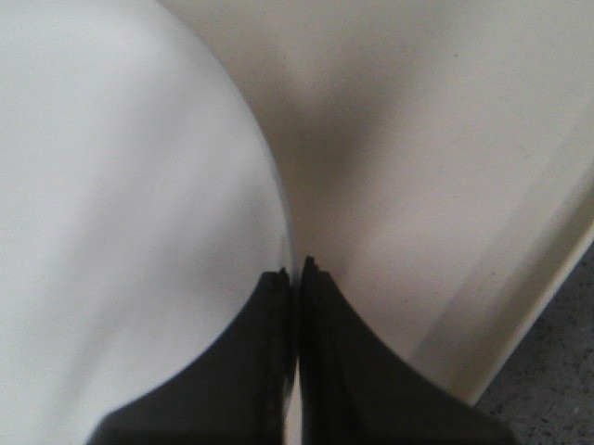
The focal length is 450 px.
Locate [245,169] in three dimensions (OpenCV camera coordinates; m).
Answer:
(-0.018, -0.011, 0.153)

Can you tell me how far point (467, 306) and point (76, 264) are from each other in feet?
0.438

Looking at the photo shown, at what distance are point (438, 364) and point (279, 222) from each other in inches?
2.63

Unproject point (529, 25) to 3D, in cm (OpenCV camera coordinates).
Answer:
(7.0, -5.4, 14.0)

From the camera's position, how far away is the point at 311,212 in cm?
14.9

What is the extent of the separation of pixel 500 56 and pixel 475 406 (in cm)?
10.7

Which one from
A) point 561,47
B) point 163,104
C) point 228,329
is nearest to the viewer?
point 228,329

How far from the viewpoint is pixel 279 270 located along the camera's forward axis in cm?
14.9

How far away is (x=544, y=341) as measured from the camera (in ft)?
0.455

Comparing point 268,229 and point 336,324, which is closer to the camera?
point 336,324

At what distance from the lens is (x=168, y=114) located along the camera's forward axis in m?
0.158

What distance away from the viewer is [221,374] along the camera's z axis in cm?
7.2

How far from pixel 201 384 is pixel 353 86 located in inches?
4.15

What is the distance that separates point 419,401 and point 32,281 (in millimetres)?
150

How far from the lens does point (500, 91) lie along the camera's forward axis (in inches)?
5.52

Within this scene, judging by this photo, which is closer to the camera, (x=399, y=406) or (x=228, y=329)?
(x=399, y=406)

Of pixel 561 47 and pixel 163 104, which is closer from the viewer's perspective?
pixel 561 47

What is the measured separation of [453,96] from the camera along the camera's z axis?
0.142m

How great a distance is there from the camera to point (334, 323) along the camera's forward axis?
9.1 cm

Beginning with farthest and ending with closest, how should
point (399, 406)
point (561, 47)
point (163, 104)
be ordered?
point (163, 104) > point (561, 47) > point (399, 406)

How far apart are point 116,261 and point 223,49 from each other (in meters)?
0.083

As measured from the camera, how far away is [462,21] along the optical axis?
0.142 m

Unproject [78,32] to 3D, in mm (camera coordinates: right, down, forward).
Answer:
(-76, -59, 159)
